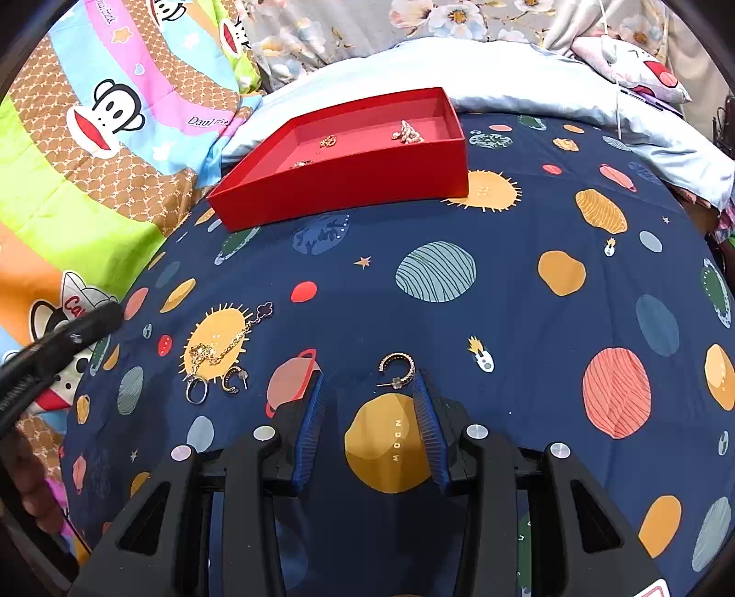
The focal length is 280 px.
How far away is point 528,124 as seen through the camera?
0.282m

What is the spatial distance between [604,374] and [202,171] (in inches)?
22.95

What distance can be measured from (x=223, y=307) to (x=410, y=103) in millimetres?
361

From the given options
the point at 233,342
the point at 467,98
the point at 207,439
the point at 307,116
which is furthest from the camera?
the point at 307,116

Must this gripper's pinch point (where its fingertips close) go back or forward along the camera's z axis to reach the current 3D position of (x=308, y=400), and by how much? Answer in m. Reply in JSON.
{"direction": "back", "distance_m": 0.031}

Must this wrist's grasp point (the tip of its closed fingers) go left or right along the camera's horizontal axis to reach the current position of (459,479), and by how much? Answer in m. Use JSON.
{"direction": "right", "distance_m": 0.023}

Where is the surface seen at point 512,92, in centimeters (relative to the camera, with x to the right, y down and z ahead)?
(21.4, -32.3, 29.0)

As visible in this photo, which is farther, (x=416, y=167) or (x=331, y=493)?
(x=416, y=167)

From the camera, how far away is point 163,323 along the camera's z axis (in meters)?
0.215

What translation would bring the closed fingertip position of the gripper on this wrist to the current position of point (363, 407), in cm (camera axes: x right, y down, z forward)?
(-0.4, 1.1, 0.2)

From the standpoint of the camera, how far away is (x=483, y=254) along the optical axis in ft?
0.546

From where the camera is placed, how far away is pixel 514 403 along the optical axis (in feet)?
0.367

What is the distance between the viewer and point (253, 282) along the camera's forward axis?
210 millimetres

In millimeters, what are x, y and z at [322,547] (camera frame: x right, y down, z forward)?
(-21, 107, 93)

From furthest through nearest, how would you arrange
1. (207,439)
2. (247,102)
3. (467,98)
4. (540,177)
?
(247,102) → (467,98) → (540,177) → (207,439)

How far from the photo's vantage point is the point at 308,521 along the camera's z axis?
4.02 inches

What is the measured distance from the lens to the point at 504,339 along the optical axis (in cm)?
13.2

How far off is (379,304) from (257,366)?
0.271ft

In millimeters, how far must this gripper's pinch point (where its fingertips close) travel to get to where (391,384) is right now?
11

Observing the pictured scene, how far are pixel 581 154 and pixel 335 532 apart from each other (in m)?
0.393

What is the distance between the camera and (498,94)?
0.294 m

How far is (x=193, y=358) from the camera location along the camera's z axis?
0.592 ft

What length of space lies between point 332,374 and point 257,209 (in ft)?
0.590

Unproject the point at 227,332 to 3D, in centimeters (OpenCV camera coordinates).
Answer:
(-10.1, 1.6, 18.6)

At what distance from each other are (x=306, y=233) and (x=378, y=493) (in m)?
0.196

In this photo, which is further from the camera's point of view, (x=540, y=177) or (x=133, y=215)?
(x=133, y=215)

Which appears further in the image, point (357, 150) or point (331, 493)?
point (357, 150)
